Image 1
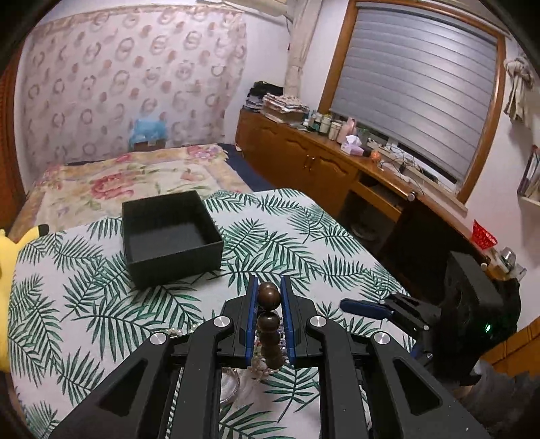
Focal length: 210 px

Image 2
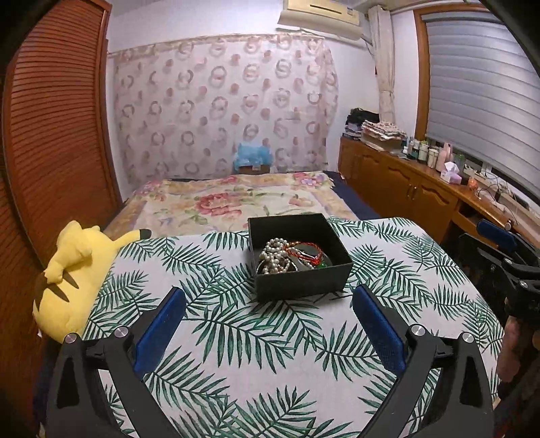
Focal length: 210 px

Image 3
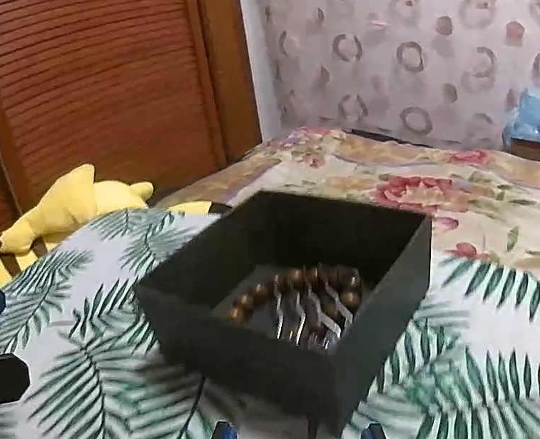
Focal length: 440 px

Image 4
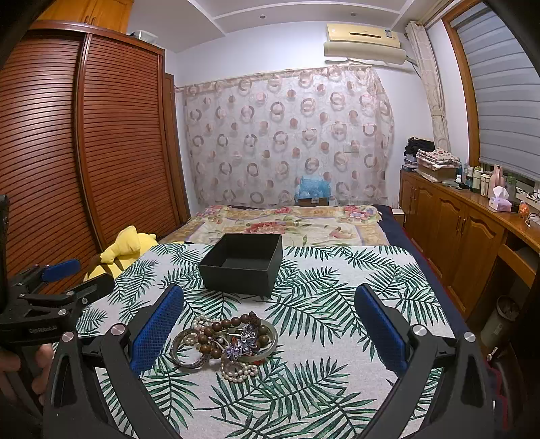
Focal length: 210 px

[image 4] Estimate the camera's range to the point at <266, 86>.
Maybe 183.9 centimetres.

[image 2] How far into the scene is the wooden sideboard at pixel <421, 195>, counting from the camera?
Roughly 115.6 centimetres.

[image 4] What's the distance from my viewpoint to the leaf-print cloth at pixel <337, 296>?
Around 32.1 centimetres.

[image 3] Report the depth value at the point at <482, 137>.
188.7 centimetres.

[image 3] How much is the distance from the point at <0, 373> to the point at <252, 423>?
I get 12.9 centimetres.

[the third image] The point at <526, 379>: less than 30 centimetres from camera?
yep

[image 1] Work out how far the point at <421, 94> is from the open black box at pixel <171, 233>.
approx 181.4 centimetres

